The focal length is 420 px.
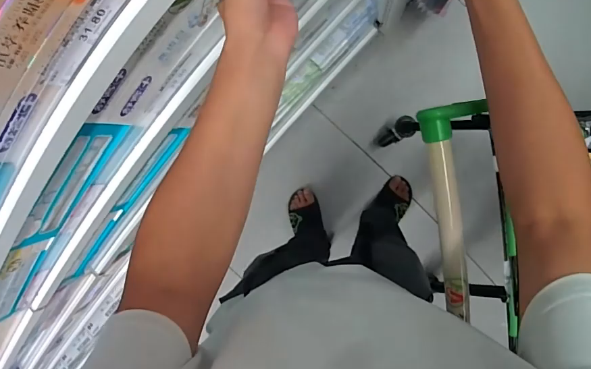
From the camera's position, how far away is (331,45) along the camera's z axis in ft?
3.278

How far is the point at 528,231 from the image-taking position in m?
0.301

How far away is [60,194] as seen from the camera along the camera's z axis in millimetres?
481

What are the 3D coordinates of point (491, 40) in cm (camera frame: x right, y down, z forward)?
(16.5, -12.0, 30.3)

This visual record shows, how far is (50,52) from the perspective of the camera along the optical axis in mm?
275

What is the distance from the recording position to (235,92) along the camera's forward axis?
1.087 feet

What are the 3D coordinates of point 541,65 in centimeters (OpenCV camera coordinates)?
(20.2, -9.8, 28.5)

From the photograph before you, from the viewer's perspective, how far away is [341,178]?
4.289 feet

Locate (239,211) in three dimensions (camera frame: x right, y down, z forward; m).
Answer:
(-0.046, 0.022, 0.341)

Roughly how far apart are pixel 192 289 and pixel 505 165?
0.912ft

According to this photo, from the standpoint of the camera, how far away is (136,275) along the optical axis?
0.311m

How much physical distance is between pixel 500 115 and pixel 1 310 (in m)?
0.738

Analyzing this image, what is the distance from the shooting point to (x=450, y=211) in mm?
388

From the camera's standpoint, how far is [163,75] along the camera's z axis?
48.4 centimetres
